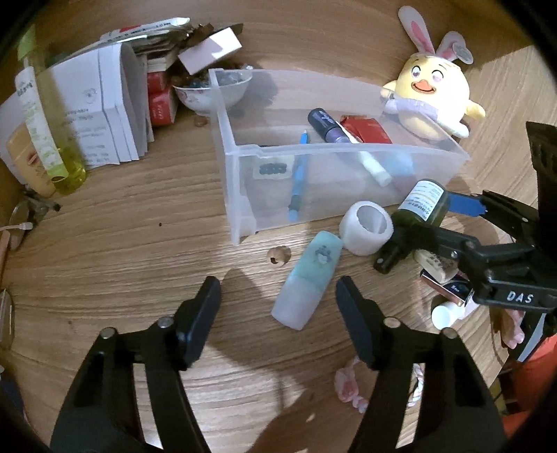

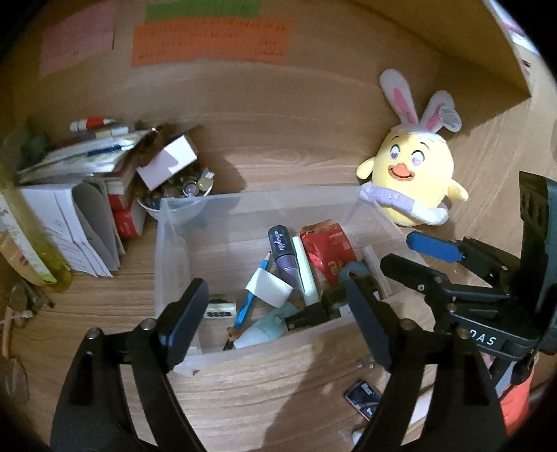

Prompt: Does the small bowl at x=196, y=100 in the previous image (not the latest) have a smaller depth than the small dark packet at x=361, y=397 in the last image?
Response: No

